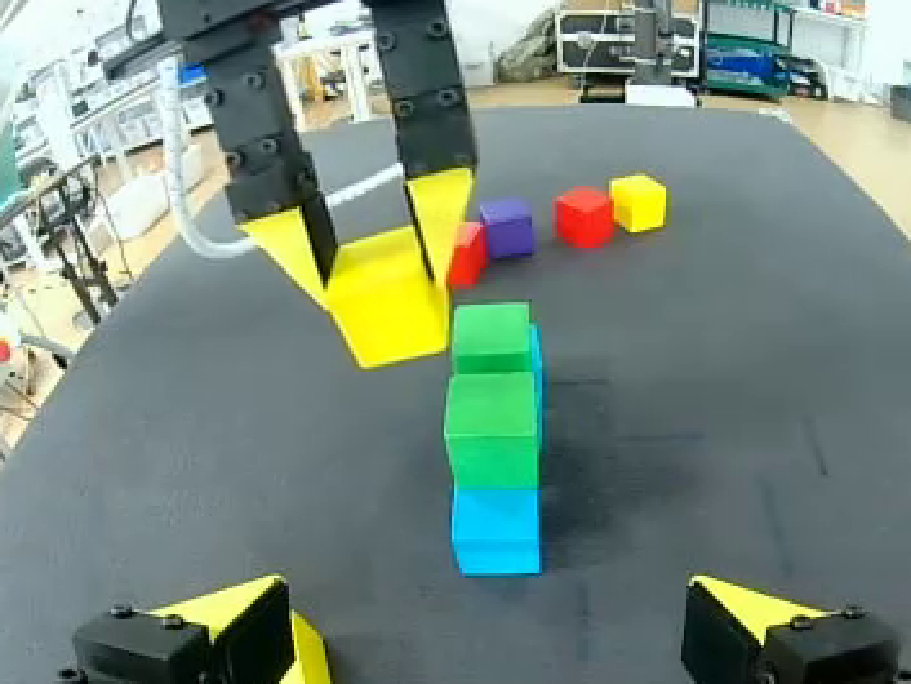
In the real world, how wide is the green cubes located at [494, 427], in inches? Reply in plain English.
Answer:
The width of the green cubes located at [494, 427] is 1.1in.
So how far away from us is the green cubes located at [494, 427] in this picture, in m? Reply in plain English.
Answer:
The range from the camera to the green cubes located at [494, 427] is 0.176m.
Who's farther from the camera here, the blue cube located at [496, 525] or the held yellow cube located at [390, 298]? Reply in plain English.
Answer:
Of the blue cube located at [496, 525] and the held yellow cube located at [390, 298], the one sitting further away is the blue cube.
